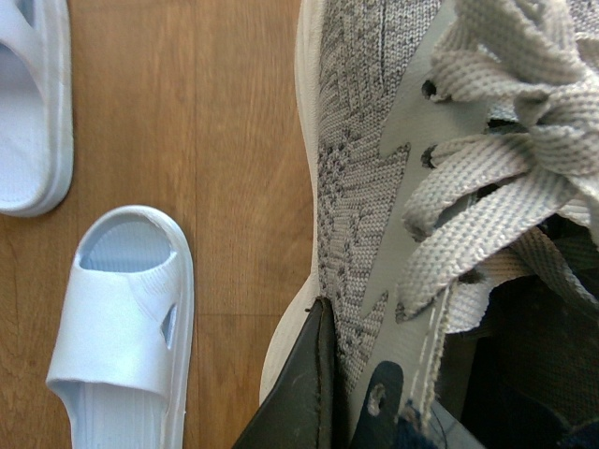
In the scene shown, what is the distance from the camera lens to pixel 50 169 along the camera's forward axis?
0.30 metres

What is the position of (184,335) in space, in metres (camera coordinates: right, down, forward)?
(-0.091, 0.084, 0.296)

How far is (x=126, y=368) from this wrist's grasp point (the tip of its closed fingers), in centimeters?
20.5

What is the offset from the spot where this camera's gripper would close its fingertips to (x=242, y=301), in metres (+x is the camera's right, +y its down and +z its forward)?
(-0.054, 0.037, 0.202)

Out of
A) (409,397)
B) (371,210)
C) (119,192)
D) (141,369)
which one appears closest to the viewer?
(409,397)

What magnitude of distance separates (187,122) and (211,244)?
10.4 centimetres

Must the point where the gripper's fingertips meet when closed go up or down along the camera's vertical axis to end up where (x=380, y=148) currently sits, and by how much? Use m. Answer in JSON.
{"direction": "up", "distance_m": 0.040}

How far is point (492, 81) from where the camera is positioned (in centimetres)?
6.6

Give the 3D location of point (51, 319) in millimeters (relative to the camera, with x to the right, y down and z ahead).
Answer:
(-217, 79, 325)

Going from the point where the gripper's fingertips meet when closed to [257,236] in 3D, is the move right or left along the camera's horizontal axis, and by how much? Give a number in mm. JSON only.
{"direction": "left", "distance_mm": 42}

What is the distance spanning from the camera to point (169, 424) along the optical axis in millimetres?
288

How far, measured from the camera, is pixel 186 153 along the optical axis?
309 mm

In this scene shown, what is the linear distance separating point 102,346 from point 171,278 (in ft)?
0.21

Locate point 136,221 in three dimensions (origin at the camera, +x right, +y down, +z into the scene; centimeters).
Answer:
(-12.6, -0.6, 28.9)

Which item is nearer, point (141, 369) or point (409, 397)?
point (409, 397)

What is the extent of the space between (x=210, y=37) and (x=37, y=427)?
36.9 cm

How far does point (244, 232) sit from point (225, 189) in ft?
0.13

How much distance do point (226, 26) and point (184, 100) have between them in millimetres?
69

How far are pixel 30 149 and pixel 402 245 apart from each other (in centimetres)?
34.1

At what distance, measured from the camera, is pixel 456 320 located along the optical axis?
0.07 metres

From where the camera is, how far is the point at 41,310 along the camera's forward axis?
0.33 m

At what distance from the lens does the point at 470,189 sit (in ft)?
0.21

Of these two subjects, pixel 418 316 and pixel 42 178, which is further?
pixel 42 178

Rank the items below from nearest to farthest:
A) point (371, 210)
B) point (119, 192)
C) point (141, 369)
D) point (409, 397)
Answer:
point (409, 397)
point (371, 210)
point (141, 369)
point (119, 192)

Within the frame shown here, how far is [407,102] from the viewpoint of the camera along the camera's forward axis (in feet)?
0.27

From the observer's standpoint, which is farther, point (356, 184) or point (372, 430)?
point (356, 184)

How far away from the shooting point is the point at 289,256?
29.9 centimetres
